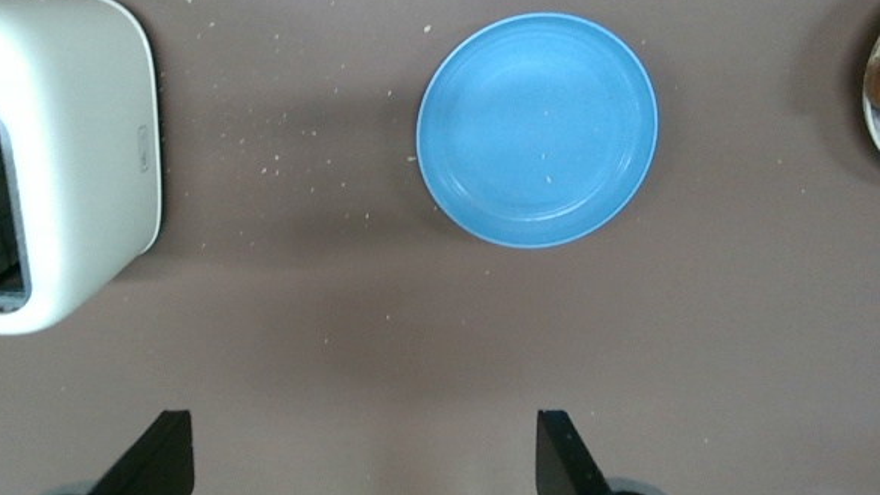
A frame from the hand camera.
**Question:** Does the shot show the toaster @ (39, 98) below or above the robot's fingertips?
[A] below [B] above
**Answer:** B

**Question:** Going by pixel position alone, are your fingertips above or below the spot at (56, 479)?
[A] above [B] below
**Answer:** A

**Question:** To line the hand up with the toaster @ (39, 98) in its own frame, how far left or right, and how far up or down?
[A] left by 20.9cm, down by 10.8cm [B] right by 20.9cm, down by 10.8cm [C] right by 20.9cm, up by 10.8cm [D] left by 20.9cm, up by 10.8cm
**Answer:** D

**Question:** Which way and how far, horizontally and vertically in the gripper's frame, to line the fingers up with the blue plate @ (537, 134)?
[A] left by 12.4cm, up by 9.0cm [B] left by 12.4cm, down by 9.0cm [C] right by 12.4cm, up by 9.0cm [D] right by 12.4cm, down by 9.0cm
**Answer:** C

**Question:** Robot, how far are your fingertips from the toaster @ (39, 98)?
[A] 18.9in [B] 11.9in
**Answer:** B

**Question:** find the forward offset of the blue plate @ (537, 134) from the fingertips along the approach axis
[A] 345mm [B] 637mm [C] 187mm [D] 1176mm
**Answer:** A

